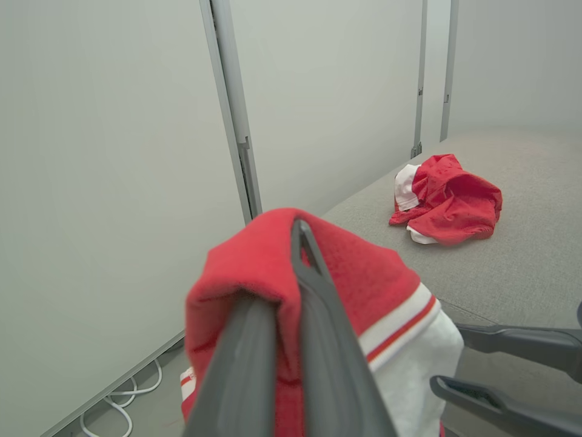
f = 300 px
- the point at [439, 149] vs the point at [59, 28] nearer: the point at [59, 28]
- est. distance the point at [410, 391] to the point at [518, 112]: 1425 millimetres
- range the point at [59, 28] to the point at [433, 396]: 679 millimetres
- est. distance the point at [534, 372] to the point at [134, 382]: 820 millimetres
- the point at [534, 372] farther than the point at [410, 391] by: 188 millimetres
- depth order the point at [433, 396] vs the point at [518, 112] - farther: the point at [518, 112]
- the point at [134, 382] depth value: 739 millimetres
